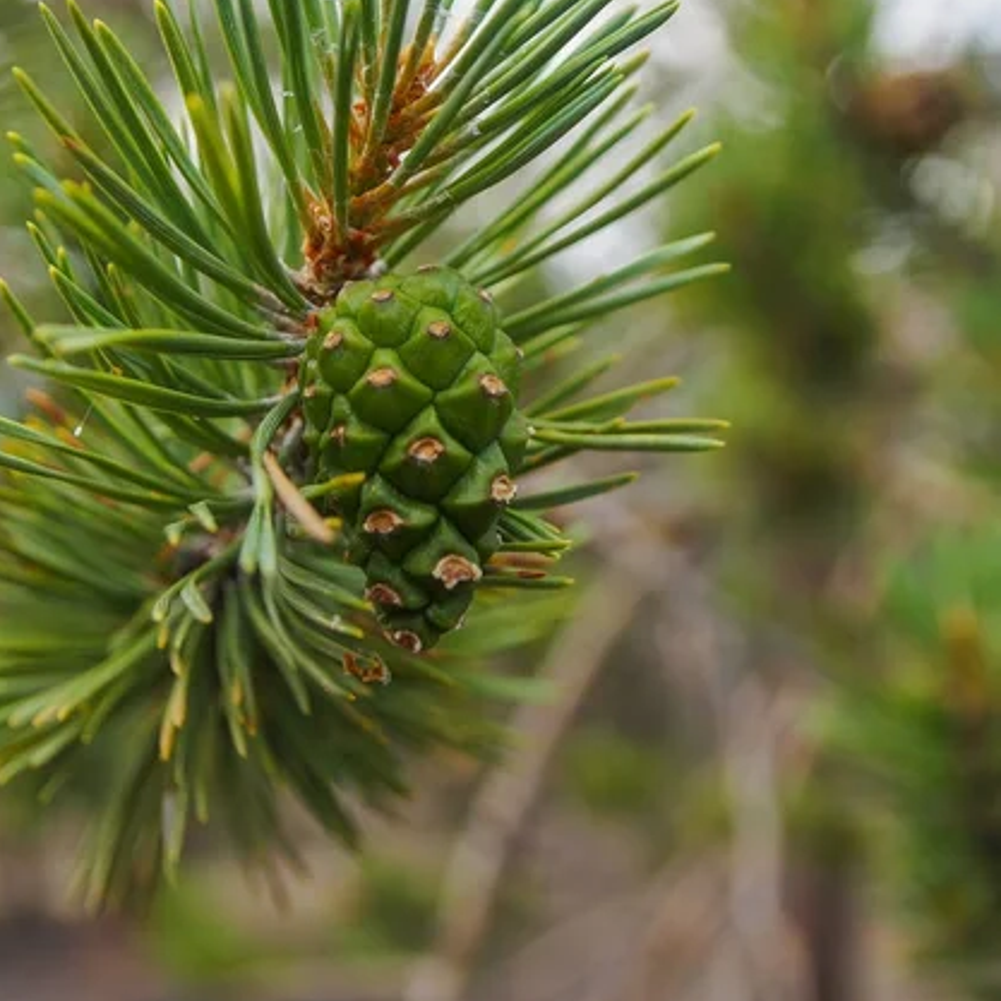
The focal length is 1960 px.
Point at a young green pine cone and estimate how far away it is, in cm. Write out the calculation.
Pixel: (416, 438)
Endpoints: (406, 274), (430, 644)
Apparent span = sqrt((430 - 406)^2 + (644 - 274)^2) = 371 px
Actual span ≈ 4.0 cm
Depth = focal length * actual span / apparent span = 1960 * 4.0 / 371 = 21.1 cm
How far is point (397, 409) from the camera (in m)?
0.211
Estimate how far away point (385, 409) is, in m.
0.211
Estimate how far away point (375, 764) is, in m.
0.267
